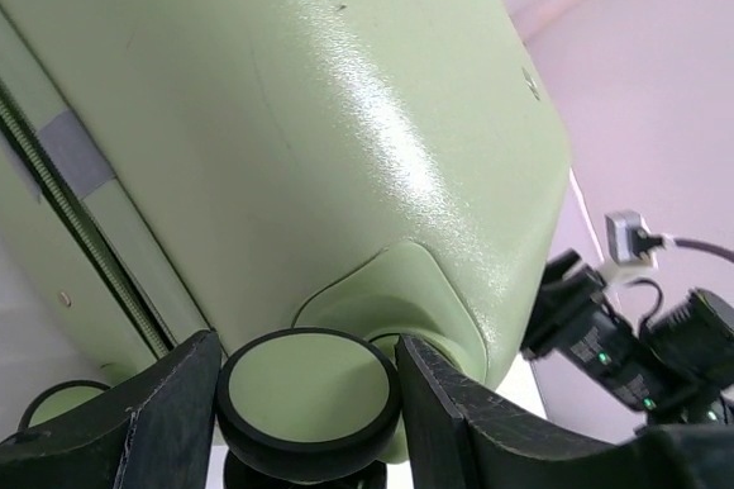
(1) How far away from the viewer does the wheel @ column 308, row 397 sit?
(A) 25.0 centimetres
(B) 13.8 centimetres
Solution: (B) 13.8 centimetres
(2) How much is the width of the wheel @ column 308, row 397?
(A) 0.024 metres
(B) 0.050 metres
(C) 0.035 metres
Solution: (B) 0.050 metres
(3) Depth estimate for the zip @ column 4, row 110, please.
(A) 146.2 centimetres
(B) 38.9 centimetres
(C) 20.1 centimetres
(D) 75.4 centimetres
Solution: (C) 20.1 centimetres
